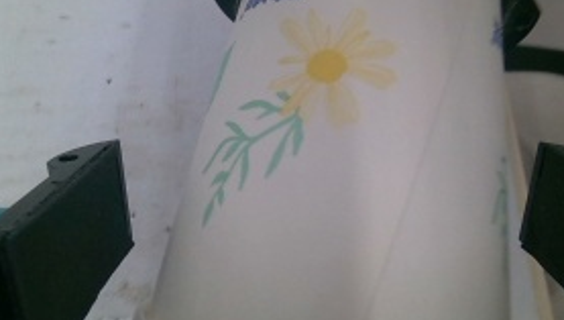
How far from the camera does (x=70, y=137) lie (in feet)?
0.688

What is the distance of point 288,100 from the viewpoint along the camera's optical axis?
6.2cm

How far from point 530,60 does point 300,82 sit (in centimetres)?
49.0

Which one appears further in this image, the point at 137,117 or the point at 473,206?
the point at 137,117

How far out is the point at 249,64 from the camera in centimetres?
6.6

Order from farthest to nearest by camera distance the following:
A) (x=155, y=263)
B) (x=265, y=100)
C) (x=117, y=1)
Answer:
(x=117, y=1)
(x=155, y=263)
(x=265, y=100)

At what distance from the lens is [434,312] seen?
6.4 centimetres

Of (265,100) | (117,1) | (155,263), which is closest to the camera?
(265,100)

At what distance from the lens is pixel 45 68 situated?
0.219 meters

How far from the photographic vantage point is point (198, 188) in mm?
66

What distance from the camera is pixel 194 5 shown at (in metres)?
0.235

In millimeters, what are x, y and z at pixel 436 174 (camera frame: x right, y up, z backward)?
(24, -2, -70)

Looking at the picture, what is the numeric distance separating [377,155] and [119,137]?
173mm

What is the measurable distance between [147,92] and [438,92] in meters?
0.175

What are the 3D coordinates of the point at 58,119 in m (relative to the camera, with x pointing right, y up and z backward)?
(-0.108, 0.020, -0.212)

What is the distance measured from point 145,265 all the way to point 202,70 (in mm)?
98

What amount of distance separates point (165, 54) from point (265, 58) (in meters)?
0.175

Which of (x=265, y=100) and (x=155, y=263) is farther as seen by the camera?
(x=155, y=263)

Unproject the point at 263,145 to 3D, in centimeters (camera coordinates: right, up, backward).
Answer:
(-0.3, 0.2, -6.6)

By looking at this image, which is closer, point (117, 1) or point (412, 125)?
point (412, 125)

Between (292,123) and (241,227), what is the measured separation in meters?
0.019

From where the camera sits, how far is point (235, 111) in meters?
0.065

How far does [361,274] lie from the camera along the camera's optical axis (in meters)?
0.056
